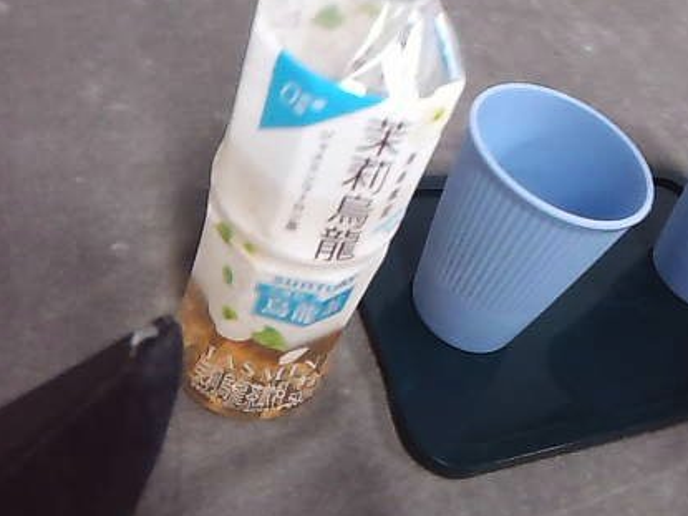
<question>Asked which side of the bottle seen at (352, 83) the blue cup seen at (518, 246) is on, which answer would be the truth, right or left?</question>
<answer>right</answer>
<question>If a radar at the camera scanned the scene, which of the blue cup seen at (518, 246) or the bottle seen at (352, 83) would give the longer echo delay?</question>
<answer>the blue cup</answer>
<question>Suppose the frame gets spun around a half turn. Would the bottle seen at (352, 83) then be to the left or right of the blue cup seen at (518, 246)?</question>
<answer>right</answer>
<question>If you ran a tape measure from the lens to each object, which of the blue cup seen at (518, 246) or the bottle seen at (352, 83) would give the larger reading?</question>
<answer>the blue cup</answer>
